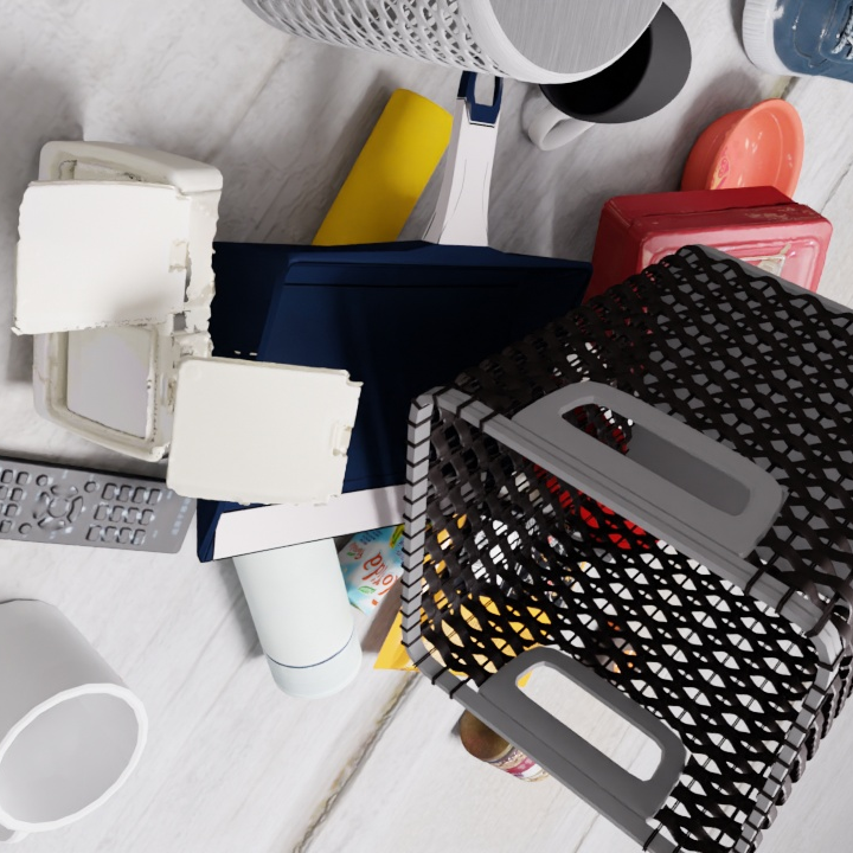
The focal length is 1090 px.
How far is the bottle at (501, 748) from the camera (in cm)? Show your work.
Opposite edges: (459, 718), (542, 779)
Physical size across the view ≈ 9.5 cm
Size in pixels = √((542 - 459)² + (779 - 718)²) = 103 px
Distance = focal length × physical size / size in pixels = 1090 × 9.5 / 103 = 100.5 cm
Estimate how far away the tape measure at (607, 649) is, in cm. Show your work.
Opposite edges: (625, 626), (606, 678)
Physical size across the view ≈ 5.5 cm
Size in pixels = √((625 - 606)² + (678 - 626)²) = 55 px
Distance = focal length × physical size / size in pixels = 1090 × 5.5 / 55 = 109.0 cm
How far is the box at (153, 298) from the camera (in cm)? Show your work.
Opposite edges: (185, 157), (185, 496)
Physical size across the view ≈ 14.7 cm
Size in pixels = 496 - 157 = 339 px
Distance = focal length × physical size / size in pixels = 1090 × 14.7 / 339 = 47.3 cm
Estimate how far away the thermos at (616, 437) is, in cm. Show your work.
Opposite edges: (589, 405), (620, 550)
Physical size across the view ≈ 12.1 cm
Size in pixels = √((620 - 589)² + (550 - 405)²) = 148 px
Distance = focal length × physical size / size in pixels = 1090 × 12.1 / 148 = 89.1 cm
